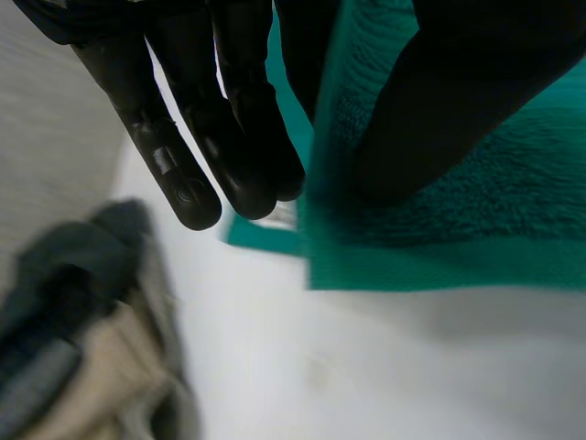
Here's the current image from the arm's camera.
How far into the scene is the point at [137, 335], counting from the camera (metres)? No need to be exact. 0.32 m
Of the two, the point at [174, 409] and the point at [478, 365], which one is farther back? the point at [174, 409]
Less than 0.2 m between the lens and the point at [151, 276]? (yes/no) no
